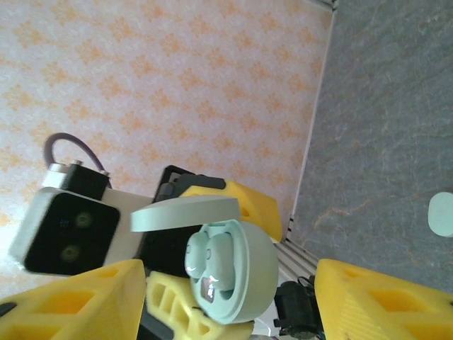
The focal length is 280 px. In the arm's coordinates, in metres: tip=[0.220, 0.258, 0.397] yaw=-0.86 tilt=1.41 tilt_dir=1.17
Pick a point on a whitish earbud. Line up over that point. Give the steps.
Whitish earbud: pixel (219, 247)
Where the gripper would land: (248, 273)
Gap right in the picture ≈ -0.008 m
Gap up in the picture ≈ 0.011 m
Picture right, in the arm's axes = (cos(yaw), sin(yaw)) = (cos(-0.86), sin(-0.86)) = (0.652, -0.758)
Picture up, in the arm's axes = (-sin(yaw), cos(yaw)) = (0.758, 0.652)
Move = gap right * picture right + gap up * picture up = -0.008 * (0.652, -0.758) + 0.011 * (0.758, 0.652) = (0.003, 0.013) m
New position = tip + move = (0.220, 0.258) + (0.003, 0.013) = (0.223, 0.271) m
Length of the move = sqrt(0.003^2 + 0.013^2) = 0.013 m
Lined up to begin with (within 0.02 m)? 0.013 < 0.02, so yes
